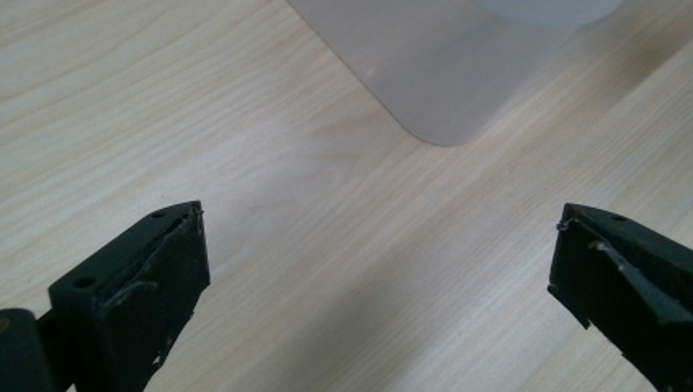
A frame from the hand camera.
Based on this photo, what's the distance between the box at (x=456, y=74) and the point at (x=342, y=342), in cm?
15.8 centimetres
I want to know how far the box at (x=456, y=74) is from the camera. Measure in cm.
20.5 centimetres
If you measured straight from the point at (x=285, y=368) to the point at (x=147, y=131) with a ruler, what would you get, in cm?
13.4 centimetres
How far away from the viewer does the point at (x=285, y=368) sit, in cm?
15.1 centimetres
depth of the point at (x=425, y=324)
Measure in cm.
16.0 centimetres
